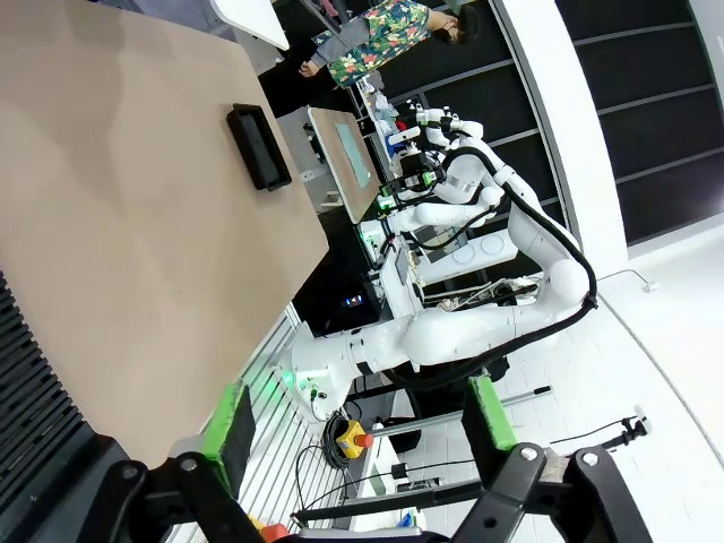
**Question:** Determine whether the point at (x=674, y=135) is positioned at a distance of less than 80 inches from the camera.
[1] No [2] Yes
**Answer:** 1

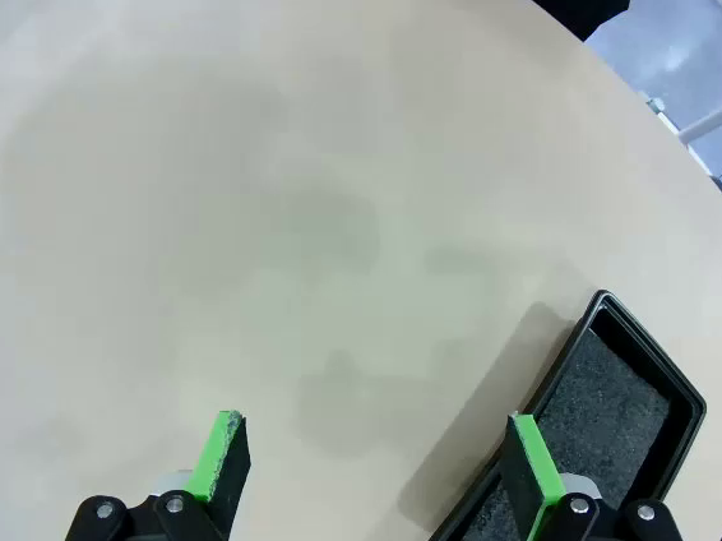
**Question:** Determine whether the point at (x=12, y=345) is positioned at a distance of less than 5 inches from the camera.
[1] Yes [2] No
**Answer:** 2

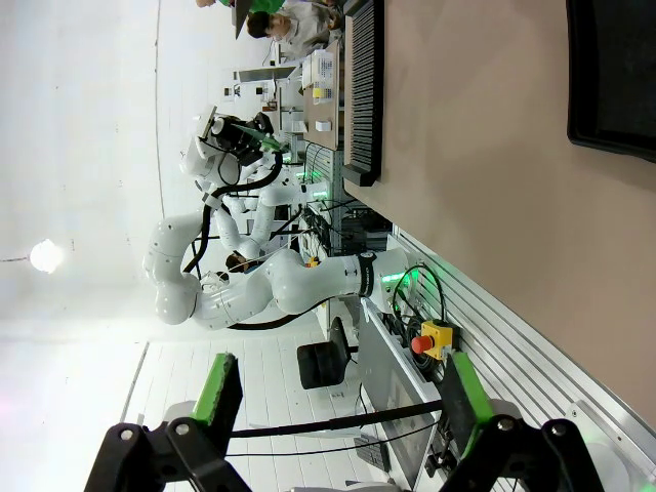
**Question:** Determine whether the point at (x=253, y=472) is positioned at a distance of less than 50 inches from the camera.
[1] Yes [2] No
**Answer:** 2

